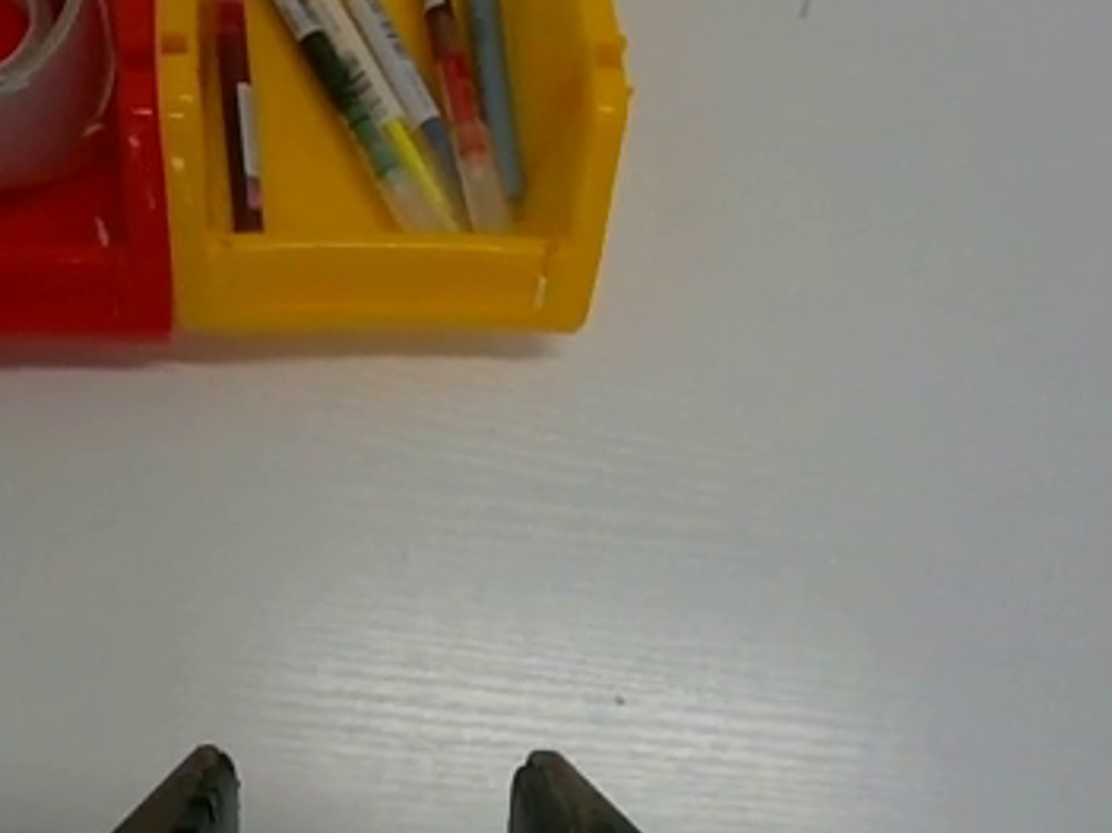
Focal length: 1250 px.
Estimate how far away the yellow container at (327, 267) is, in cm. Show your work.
Physical size ≈ 11.7 cm
Opposite edges: (159, 77), (622, 71)
Size in pixels = √((622 − 159)² + (77 − 71)²) = 463 px
Depth = focal length × physical size ÷ size in pixels = 1250 × 11.7 ÷ 463 = 31.6 cm
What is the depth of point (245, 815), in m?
0.35
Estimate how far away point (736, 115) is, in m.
0.40
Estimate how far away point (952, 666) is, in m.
0.38
